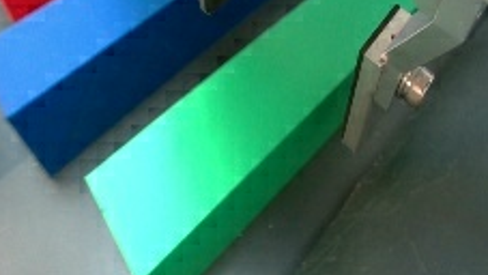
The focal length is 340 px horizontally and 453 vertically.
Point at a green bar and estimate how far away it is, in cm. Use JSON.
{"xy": [175, 198], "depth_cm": 11.8}
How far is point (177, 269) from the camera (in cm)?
12.1
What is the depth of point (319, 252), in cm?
13.6
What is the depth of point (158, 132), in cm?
13.0
